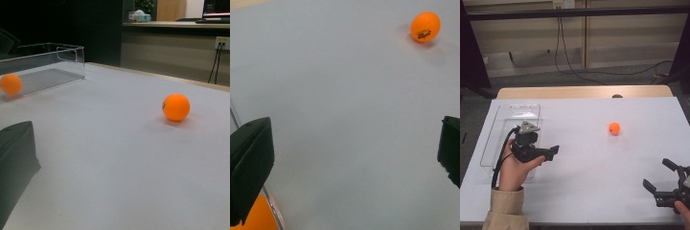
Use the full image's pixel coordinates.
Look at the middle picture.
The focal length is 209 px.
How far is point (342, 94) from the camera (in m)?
0.24
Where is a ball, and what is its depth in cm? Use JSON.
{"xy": [424, 27], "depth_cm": 28.2}
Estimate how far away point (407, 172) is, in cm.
20.0
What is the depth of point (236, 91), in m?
0.23
